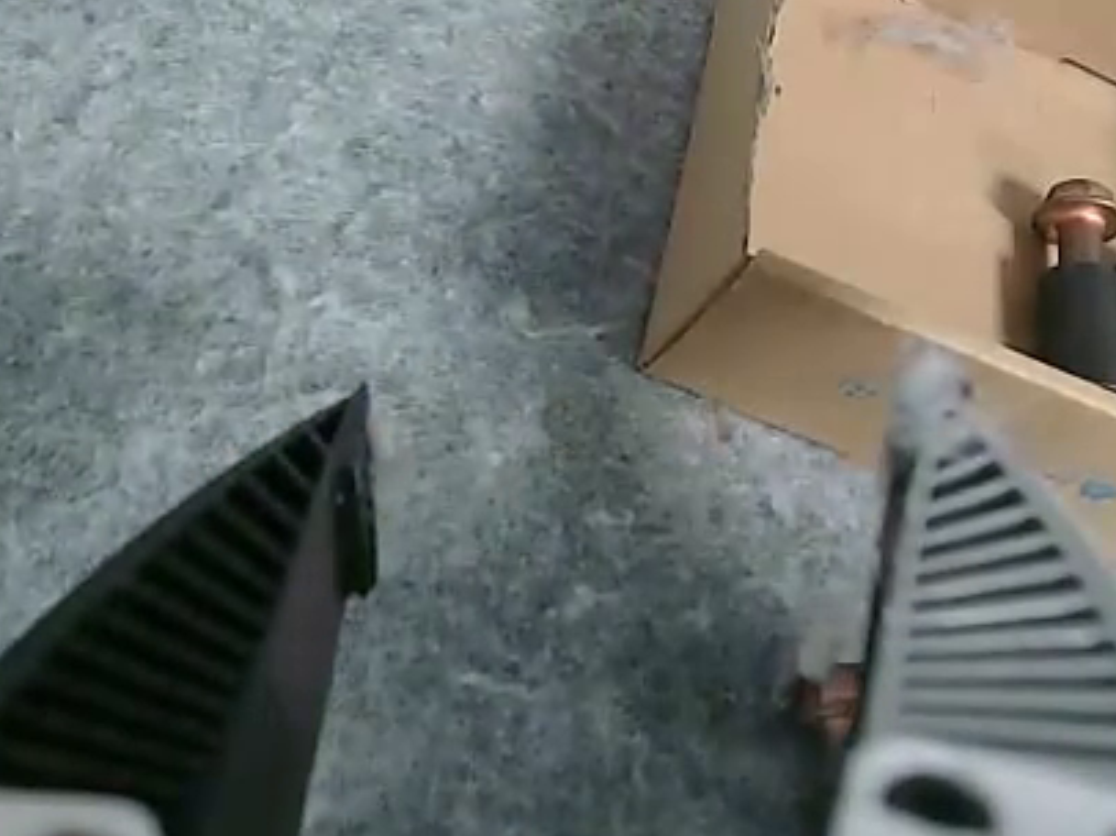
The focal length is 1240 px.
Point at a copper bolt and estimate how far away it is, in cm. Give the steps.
Location: (1081, 215)
Opposite edges: (1056, 255), (1100, 186)
Span in the image = √((1100 - 1056)² + (255 - 186)²) = 82 px
Actual span ≈ 2.0 cm
Distance = focal length · actual span / span in the image = 1240 · 2.0 / 82 = 30.2 cm
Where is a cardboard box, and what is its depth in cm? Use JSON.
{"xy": [952, 31], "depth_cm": 34.1}
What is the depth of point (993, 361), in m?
0.22
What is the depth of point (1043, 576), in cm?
9.5
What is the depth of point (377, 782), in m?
0.20
